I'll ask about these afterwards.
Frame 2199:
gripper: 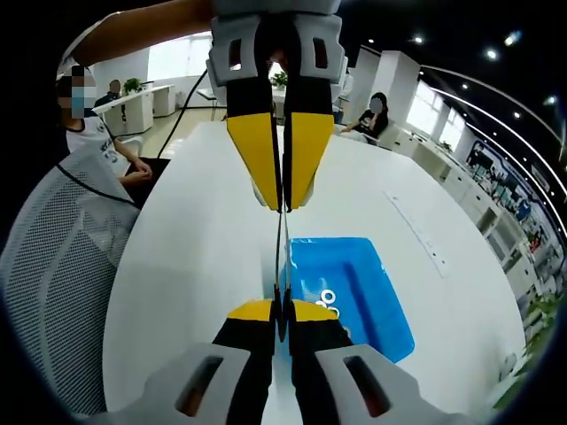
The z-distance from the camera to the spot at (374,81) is 317 cm.
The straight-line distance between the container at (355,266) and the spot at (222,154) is 41 cm.
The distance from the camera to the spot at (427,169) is 228 cm.
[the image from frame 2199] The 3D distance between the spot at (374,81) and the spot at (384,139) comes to 157 cm.
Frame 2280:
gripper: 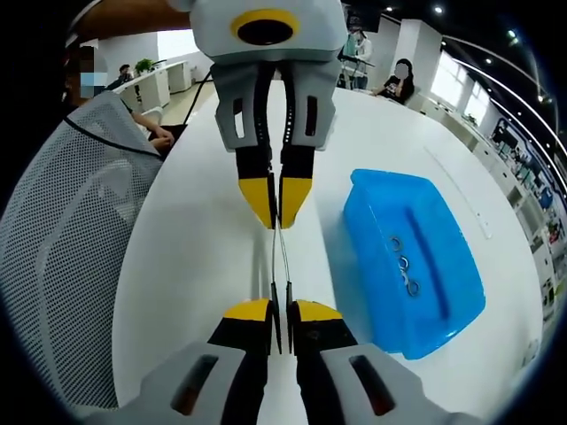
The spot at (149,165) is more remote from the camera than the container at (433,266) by 6 cm.
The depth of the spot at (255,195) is 13 cm.
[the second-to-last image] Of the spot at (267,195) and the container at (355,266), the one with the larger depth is the container at (355,266).
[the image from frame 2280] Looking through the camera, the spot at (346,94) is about 57 cm away.
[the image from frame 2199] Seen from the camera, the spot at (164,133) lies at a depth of 233 cm.
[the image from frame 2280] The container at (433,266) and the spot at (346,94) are 67 cm apart.
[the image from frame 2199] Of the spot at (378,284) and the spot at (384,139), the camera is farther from the spot at (384,139).
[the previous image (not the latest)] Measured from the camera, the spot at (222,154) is 46 cm away.
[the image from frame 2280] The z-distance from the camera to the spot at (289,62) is 9 cm.
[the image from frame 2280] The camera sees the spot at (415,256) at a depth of 17 cm.
